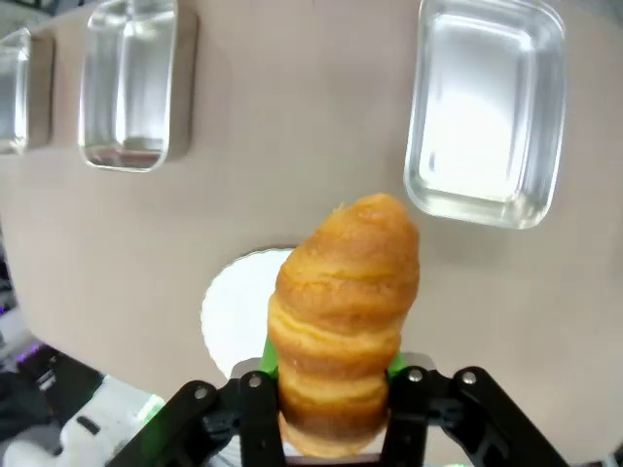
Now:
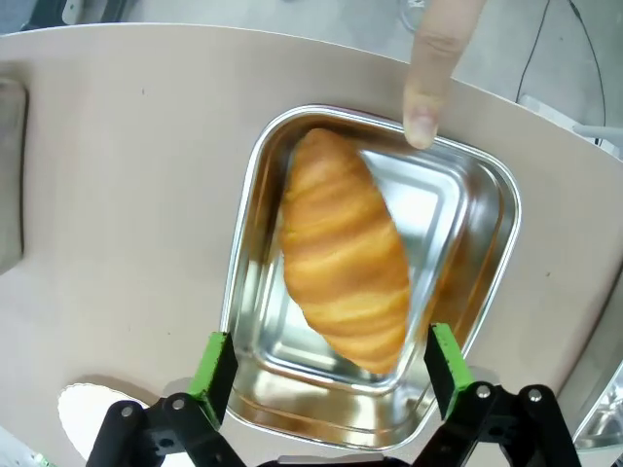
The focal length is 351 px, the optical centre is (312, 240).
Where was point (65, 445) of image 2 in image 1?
[195, 365]
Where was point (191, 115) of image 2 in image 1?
[353, 14]
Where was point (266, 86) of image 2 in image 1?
out of view
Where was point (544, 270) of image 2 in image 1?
[596, 103]
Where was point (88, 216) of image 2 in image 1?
[266, 95]
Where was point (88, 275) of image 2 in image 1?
[262, 146]
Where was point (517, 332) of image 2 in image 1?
[591, 151]
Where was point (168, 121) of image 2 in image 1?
[336, 19]
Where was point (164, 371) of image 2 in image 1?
hidden
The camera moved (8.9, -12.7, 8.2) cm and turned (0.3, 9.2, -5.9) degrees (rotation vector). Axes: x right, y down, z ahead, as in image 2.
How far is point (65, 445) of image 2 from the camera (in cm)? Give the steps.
Match in image 1: (195, 365)
Lens distortion: too large to triangulate
Depth ≈ 33.7 cm
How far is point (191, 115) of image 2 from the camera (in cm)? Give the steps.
Match in image 1: (353, 14)
Lens distortion: too large to triangulate
Depth ≈ 19.9 cm
